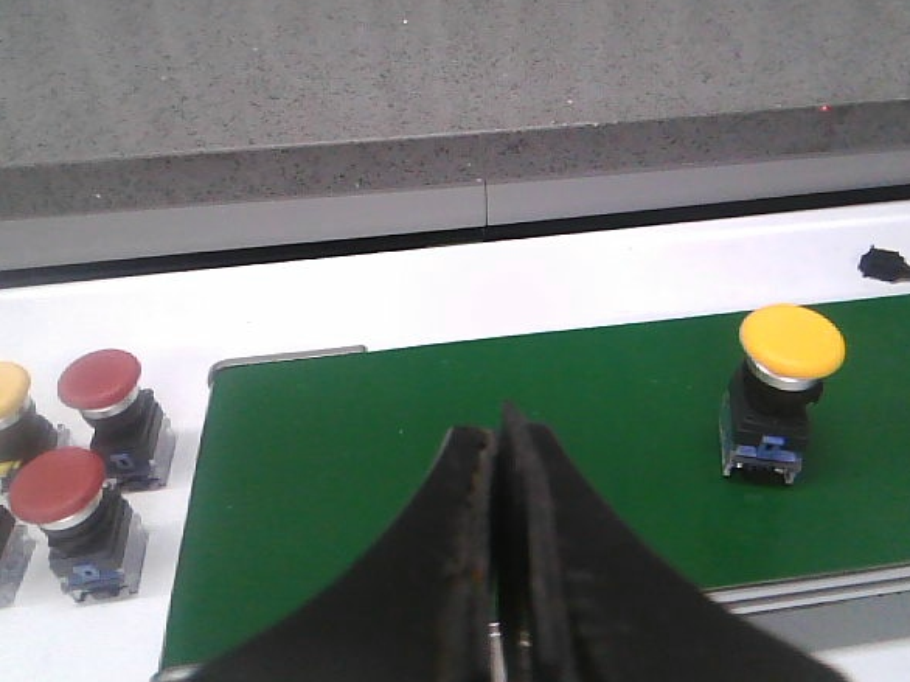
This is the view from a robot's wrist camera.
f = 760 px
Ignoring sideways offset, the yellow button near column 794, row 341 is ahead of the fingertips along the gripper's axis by 19 cm.
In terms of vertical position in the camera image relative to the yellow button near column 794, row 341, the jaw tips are further down.
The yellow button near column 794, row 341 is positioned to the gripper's right.
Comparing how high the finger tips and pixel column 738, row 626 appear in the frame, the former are higher.
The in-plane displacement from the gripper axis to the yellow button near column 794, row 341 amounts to 12 cm to the right and 5 cm down.
